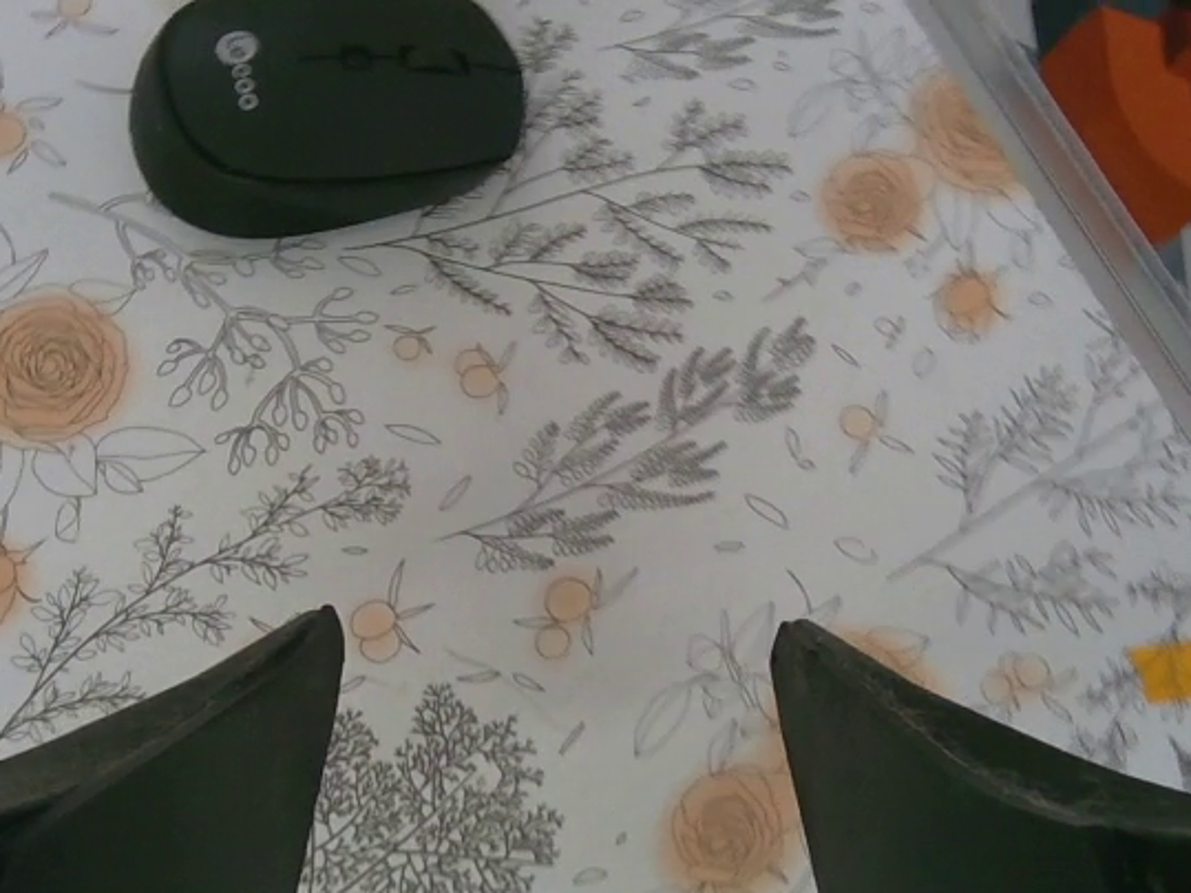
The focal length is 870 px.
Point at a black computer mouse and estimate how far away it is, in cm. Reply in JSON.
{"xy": [330, 100], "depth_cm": 20.8}
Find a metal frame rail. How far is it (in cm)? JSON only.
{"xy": [1114, 222], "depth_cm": 26.3}
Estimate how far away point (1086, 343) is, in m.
0.24
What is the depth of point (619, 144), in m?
0.24
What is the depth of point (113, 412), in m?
0.21
